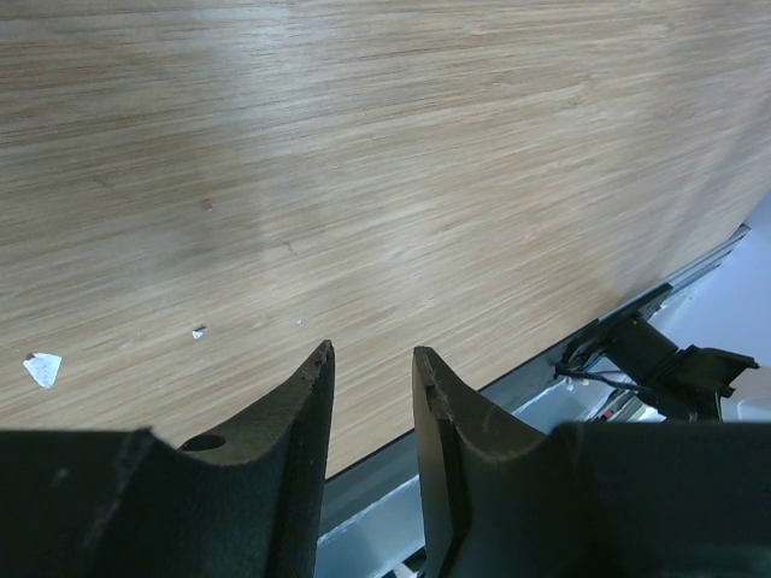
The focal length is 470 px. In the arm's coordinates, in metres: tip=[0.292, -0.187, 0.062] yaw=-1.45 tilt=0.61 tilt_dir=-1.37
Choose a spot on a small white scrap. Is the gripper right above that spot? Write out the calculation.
Small white scrap: pixel (43, 366)
Where the gripper would land: (298, 257)
Gap right in the image ~ -0.088 m
Gap up in the image ~ 0.000 m
Image right, in the arm's axes = (cos(yaw), sin(yaw)) = (cos(-1.45), sin(-1.45)) = (0.121, -0.993)
Image up, in the arm's axes = (-sin(yaw), cos(yaw)) = (0.993, 0.121)
Move = gap right * image right + gap up * image up = -0.088 * (0.121, -0.993) + 0.000 * (0.993, 0.121) = (-0.011, 0.087) m
New position = tip + move = (0.292, -0.187) + (-0.011, 0.087) = (0.281, -0.100) m
Distance to move = sqrt((-0.011)**2 + 0.087**2) = 0.088 m
Lined up (within 0.02 m)? 0.088 >= 0.02, so no
